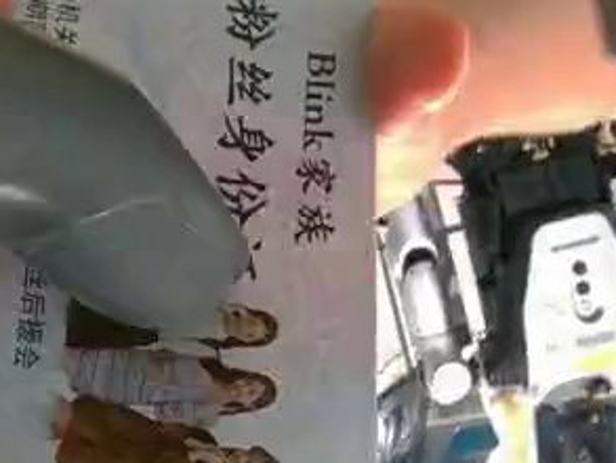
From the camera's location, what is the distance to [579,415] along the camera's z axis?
212.8cm

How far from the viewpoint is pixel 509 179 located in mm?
2073

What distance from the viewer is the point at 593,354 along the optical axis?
1.99m

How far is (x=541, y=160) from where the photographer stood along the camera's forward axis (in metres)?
2.08

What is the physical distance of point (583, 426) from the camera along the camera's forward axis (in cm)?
212.9

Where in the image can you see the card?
[320,360]
